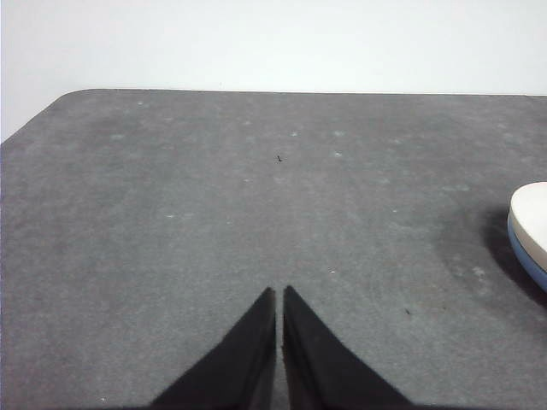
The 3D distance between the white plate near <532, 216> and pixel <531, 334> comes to 12.2cm.
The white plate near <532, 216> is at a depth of 34.4cm.
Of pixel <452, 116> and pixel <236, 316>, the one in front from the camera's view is pixel <236, 316>.
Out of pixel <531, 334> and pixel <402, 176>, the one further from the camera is pixel <402, 176>.
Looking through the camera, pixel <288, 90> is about 70.5cm away.
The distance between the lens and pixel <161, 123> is 56.2cm.
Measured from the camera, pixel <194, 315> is 26.8cm away.
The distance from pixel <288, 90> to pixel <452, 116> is 28.2cm.
